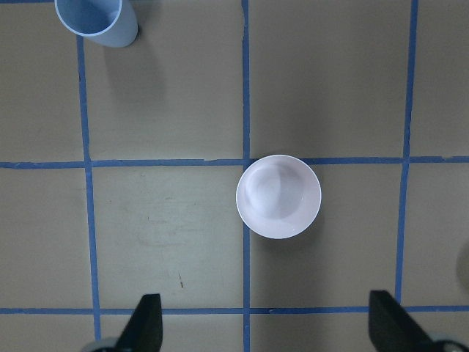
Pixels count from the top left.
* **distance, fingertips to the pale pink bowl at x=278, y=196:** 36 cm
